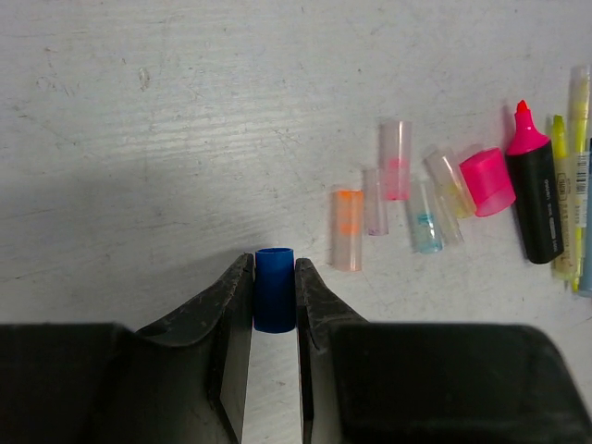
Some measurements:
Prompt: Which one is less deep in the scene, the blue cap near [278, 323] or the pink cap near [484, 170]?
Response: the blue cap

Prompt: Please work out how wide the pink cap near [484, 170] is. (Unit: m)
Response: 0.023 meters

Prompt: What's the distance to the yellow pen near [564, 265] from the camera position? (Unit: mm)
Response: 233 millimeters

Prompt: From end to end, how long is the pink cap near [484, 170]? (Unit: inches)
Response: 1.3 inches

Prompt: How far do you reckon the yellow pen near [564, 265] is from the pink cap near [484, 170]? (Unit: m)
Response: 0.101 meters

